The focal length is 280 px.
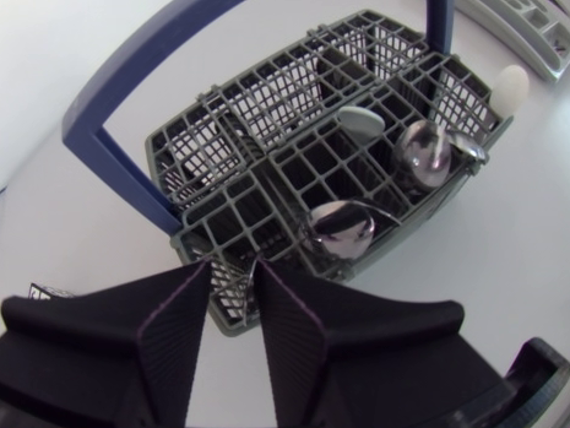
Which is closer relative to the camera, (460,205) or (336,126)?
(336,126)

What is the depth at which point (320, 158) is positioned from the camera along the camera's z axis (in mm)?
146

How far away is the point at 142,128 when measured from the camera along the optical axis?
353 mm

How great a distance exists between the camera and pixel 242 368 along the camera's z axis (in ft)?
0.73

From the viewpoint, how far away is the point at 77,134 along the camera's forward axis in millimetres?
72

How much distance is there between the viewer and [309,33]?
0.595 feet

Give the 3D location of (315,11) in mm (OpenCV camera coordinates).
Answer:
(67, -330, 372)

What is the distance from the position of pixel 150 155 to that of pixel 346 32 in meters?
0.18

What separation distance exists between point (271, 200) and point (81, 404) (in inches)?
4.68

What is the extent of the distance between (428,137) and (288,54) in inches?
4.82

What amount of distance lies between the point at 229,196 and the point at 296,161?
0.04 meters

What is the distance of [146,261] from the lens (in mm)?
277

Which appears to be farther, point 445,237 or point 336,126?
point 445,237

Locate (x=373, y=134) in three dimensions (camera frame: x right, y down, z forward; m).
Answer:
(0.047, -0.040, 0.135)

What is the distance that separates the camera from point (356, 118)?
12.7 centimetres

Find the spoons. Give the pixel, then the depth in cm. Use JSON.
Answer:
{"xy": [342, 226], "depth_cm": 11.4}

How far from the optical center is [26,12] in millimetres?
218

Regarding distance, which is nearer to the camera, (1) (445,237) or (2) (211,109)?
(2) (211,109)

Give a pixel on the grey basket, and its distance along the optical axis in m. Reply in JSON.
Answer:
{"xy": [275, 152], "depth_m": 0.144}
